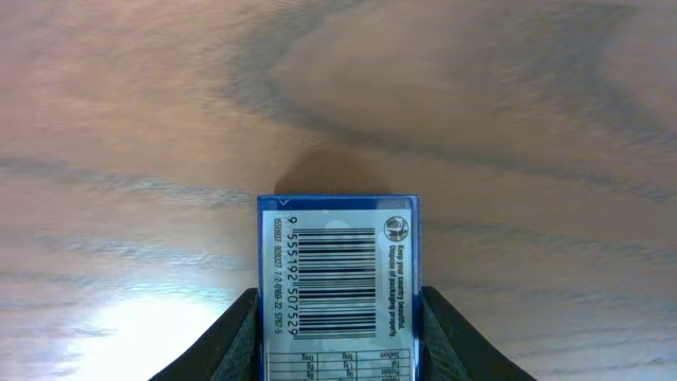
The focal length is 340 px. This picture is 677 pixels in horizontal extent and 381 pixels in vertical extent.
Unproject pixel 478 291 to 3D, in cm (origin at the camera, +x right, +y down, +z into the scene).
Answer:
(4.4, 3.1, 10.5)

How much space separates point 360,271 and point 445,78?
0.208 ft

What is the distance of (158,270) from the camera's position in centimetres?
9.9

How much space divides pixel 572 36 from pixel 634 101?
0.028m

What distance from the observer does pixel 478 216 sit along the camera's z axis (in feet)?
0.341

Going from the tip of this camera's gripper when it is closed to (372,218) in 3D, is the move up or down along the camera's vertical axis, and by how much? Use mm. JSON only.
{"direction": "up", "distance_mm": 28}

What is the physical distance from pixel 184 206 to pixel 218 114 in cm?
2.8

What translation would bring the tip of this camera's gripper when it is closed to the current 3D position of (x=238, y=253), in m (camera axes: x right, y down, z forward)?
(-0.028, -0.016, 0.006)

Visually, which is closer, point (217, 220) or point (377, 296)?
point (377, 296)

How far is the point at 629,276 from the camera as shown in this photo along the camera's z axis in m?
0.107

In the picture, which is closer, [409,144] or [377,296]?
[377,296]

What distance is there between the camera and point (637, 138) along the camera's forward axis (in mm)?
106

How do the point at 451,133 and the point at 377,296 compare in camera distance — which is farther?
the point at 451,133

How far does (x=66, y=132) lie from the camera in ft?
0.319

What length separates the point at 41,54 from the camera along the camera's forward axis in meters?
0.096

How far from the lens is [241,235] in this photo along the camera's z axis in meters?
0.100

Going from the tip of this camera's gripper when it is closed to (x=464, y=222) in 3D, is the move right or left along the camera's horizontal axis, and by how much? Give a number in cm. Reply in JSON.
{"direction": "right", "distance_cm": 3.9}

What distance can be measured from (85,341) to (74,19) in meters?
0.092

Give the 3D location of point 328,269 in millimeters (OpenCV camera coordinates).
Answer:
(-2, 18, 77)

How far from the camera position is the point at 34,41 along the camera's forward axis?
9.6 centimetres

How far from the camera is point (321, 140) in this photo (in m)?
0.101

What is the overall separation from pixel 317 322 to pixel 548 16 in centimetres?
11.1

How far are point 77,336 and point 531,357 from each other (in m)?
0.136

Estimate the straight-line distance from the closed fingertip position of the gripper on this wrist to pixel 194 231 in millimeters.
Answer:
47

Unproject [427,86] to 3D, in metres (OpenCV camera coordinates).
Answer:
(0.028, -0.031, 0.102)
